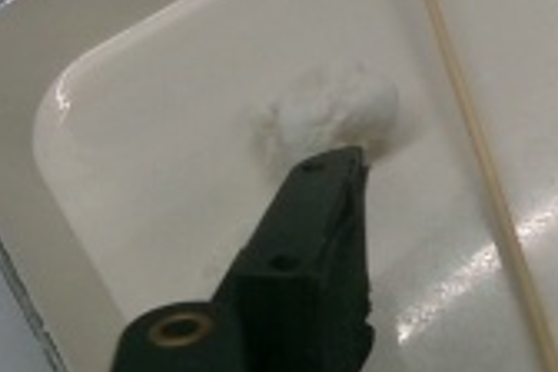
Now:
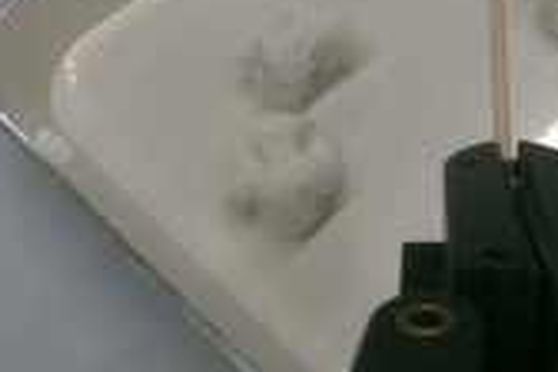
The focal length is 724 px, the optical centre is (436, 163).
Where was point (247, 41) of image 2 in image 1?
[273, 89]
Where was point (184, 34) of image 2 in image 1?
[201, 68]
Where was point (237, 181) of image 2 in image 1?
hidden
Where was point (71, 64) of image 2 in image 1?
[63, 88]
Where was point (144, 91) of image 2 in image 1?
[141, 135]
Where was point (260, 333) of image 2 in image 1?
out of view
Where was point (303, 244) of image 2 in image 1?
out of view
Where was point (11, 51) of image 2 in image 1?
out of view
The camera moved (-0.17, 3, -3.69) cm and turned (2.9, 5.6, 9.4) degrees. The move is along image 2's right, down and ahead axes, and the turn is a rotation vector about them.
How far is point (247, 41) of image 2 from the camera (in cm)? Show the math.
Same point in image 1: (273, 89)
Lens distortion: small
Without the rotation = (273, 89) rotated by (-2.9, -5.6, -9.4) degrees = (190, 158)
Parallax in y = 158 − 41 = 117 px
Pixels from centre = 158 − 163 = -5 px
Depth = (focal length × move down − pixels from centre × move ahead) ÷ parallax = (724 × 3 − (-5) × (-3.69)) ÷ 117 = (2172 − 18.45) ÷ 117 = 2153.55 ÷ 117 = 18.4 cm
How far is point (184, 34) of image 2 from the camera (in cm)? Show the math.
Same point in image 1: (201, 68)
Lens distortion: small
Without the rotation = (201, 68) rotated by (-2.9, -5.6, -9.4) degrees = (111, 149)
Parallax in y = 149 − 34 = 115 px
Pixels from centre = 149 − 163 = -14 px
Depth = (focal length × move down − pixels from centre × move ahead) ÷ parallax = (724 × 3 − (-14) × (-3.69)) ÷ 115 = (2172 − 51.66) ÷ 115 = 2120.34 ÷ 115 = 18.4 cm
